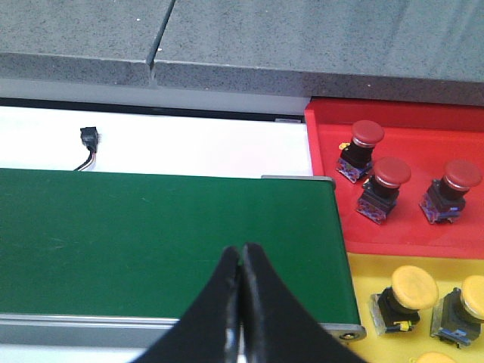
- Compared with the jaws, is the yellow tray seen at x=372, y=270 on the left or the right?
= right
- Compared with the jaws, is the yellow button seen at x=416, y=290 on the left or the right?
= right
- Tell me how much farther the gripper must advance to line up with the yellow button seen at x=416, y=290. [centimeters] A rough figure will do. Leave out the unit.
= 15
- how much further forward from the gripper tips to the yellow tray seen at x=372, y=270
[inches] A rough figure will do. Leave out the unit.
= 9
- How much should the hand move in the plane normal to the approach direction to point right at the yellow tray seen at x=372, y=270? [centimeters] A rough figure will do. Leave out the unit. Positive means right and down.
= [13, 16]
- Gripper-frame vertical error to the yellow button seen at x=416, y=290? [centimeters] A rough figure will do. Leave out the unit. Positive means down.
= 13
